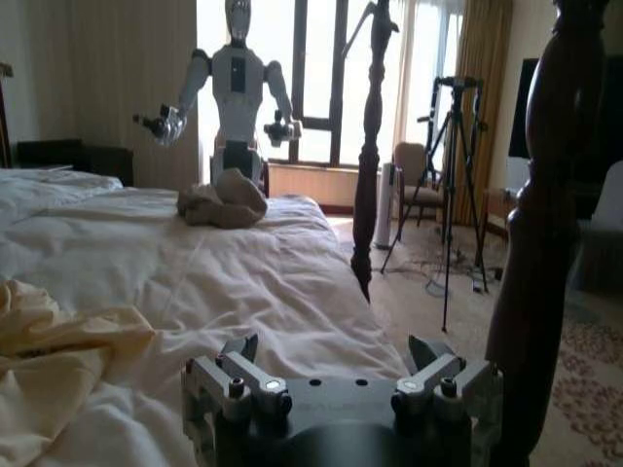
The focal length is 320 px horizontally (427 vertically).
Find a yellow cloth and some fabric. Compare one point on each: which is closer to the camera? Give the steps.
Yellow cloth: at (56, 352), depth ~ 44.4 cm
Fabric: at (206, 203), depth ~ 115.4 cm
Depths: 44.4 < 115.4
Answer: yellow cloth
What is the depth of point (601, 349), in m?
1.937
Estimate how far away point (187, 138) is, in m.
3.283
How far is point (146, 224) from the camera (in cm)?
110.5
